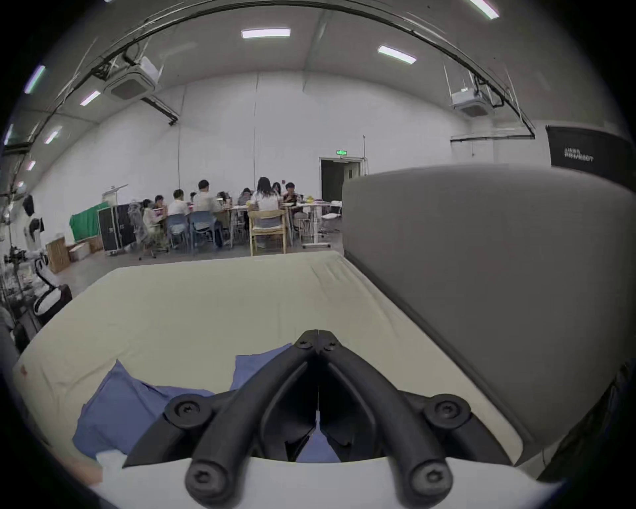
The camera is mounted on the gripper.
> Depth reading at the spot at pixel 260,245?
The depth is 3.36m.
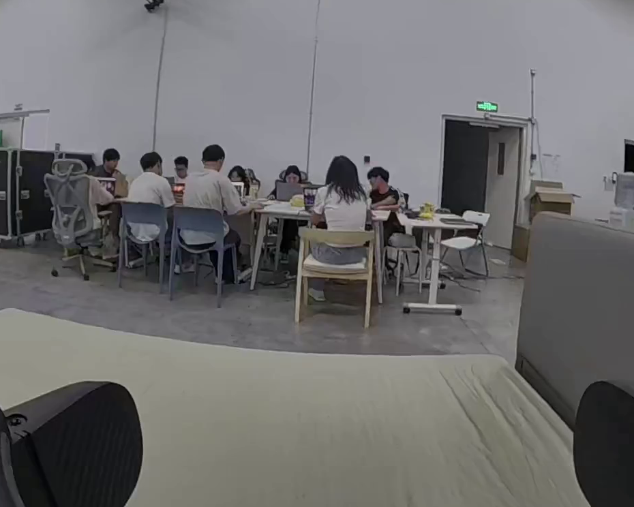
> Depth reading at the spot at pixel 146,282?
The depth is 3.60m.
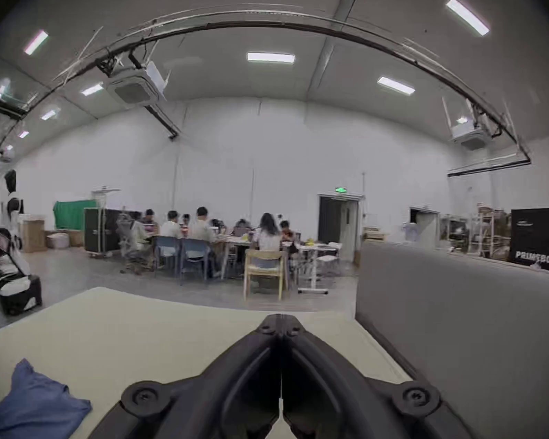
> Depth reading at the spot at pixel 318,119?
The depth is 6.20m.
